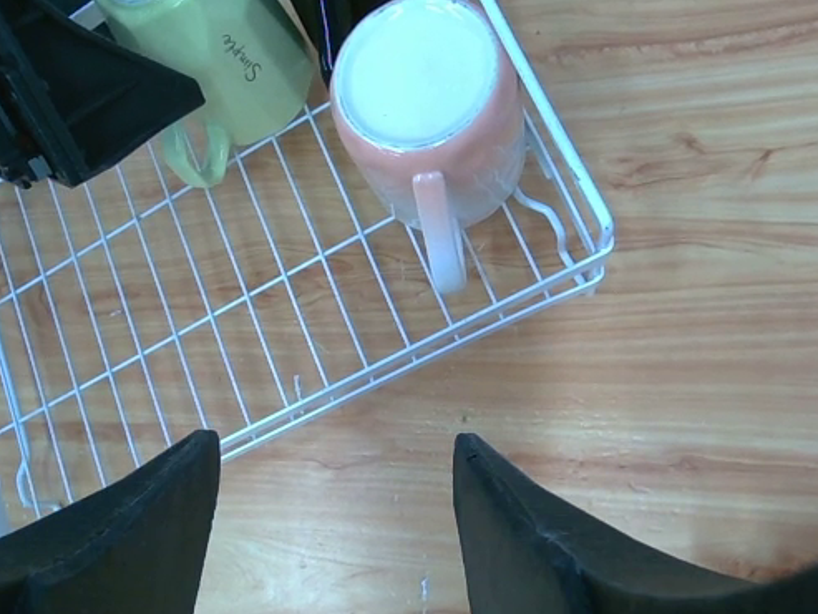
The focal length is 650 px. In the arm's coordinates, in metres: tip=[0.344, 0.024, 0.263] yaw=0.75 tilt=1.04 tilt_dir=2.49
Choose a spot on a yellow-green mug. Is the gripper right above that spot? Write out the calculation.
Yellow-green mug: at (218, 27)
Going straight down, the gripper lands at: (467, 456)
Gap right in the picture ≈ -0.098 m
Gap up in the picture ≈ 0.204 m
Picture right, in the arm's axes = (cos(yaw), sin(yaw)) = (cos(0.75), sin(0.75)) = (0.732, 0.682)
Picture up, in the arm's axes = (-sin(yaw), cos(yaw)) = (-0.682, 0.732)
Move = gap right × picture right + gap up × picture up = -0.098 × (0.732, 0.682) + 0.204 × (-0.682, 0.732) = (-0.211, 0.082) m
New position = tip + move = (0.344, 0.024) + (-0.211, 0.082) = (0.133, 0.106) m
Distance to move = √((-0.211)² + 0.082²) = 0.226 m
Lined up (within 0.02 m)? 0.226 ≥ 0.02, so no
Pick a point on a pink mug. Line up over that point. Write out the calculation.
Pink mug: at (423, 87)
Going straight down, the gripper lands at: (467, 456)
Gap right in the picture ≈ 0.002 m
Gap up in the picture ≈ 0.155 m
Picture right, in the arm's axes = (cos(yaw), sin(yaw)) = (cos(0.75), sin(0.75)) = (0.732, 0.682)
Picture up, in the arm's axes = (-sin(yaw), cos(yaw)) = (-0.682, 0.732)
Move = gap right × picture right + gap up × picture up = 0.002 × (0.732, 0.682) + 0.155 × (-0.682, 0.732) = (-0.104, 0.115) m
New position = tip + move = (0.344, 0.024) + (-0.104, 0.115) = (0.240, 0.139) m
Distance to move = √((-0.104)² + 0.115²) = 0.155 m
Lined up before the move (within 0.02 m)? 0.155 ≥ 0.02, so no
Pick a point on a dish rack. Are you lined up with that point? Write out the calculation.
Dish rack: at (128, 311)
Going straight down, the gripper lands at: (467, 456)
Gap right in the picture ≈ -0.239 m
Gap up in the picture ≈ 0.103 m
Picture right, in the arm's axes = (cos(yaw), sin(yaw)) = (cos(0.75), sin(0.75)) = (0.732, 0.682)
Picture up, in the arm's axes = (-sin(yaw), cos(yaw)) = (-0.682, 0.732)
Move = gap right × picture right + gap up × picture up = -0.239 × (0.732, 0.682) + 0.103 × (-0.682, 0.732) = (-0.245, -0.088) m
New position = tip + move = (0.344, 0.024) + (-0.245, -0.088) = (0.099, -0.064) m
Distance to move = √((-0.245)² + (-0.088)²) = 0.260 m
Lined up (within 0.02 m)? 0.260 ≥ 0.02, so no
